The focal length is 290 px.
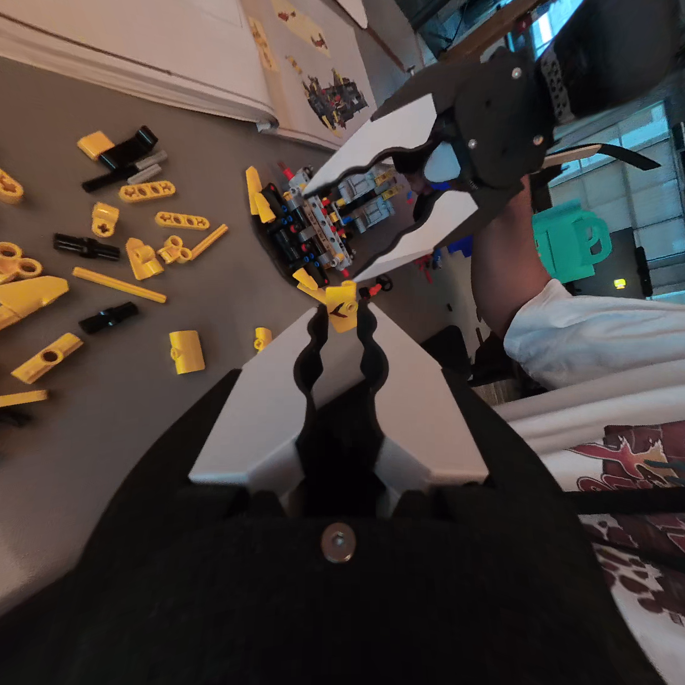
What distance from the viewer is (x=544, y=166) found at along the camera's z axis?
4.663 ft

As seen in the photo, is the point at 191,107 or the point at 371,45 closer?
the point at 191,107

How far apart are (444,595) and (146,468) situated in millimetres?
65

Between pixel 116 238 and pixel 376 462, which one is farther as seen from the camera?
pixel 116 238

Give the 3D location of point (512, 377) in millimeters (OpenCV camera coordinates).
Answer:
(699, 144, 1181)

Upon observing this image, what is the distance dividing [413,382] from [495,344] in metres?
1.195

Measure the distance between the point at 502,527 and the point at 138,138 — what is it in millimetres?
236

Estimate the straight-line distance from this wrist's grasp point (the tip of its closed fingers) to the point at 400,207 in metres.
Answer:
0.363

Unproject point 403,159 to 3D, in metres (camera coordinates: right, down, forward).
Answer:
(0.048, -0.144, 0.227)

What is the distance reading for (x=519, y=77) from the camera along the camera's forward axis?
0.176 meters

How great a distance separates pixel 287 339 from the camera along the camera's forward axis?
0.362ft

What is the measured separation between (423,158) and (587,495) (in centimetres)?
30.2

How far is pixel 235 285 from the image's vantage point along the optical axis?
8.06 inches

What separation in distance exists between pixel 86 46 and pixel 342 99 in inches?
11.21

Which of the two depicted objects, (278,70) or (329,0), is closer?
(278,70)

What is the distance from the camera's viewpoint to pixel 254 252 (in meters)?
0.221

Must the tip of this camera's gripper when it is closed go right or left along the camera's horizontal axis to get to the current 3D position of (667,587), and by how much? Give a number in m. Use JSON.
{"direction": "right", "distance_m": 0.204}

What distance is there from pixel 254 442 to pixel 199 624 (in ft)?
0.111

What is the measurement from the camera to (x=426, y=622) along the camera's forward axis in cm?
4.1

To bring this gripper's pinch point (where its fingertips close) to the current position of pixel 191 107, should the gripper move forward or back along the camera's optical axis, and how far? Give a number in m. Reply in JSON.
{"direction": "forward", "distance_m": 0.046}

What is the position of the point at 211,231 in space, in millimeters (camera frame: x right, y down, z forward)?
(-90, -77, 198)

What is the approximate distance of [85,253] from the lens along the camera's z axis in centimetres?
13.9

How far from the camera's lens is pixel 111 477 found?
0.137 m

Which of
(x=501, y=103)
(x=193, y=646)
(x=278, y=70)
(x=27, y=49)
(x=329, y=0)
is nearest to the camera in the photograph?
(x=193, y=646)

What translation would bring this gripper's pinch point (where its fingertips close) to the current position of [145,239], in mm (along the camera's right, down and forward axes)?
(-114, -45, 13)

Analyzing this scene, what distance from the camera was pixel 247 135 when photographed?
0.236 meters

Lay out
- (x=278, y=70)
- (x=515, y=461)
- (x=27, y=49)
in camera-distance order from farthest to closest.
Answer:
1. (x=278, y=70)
2. (x=27, y=49)
3. (x=515, y=461)
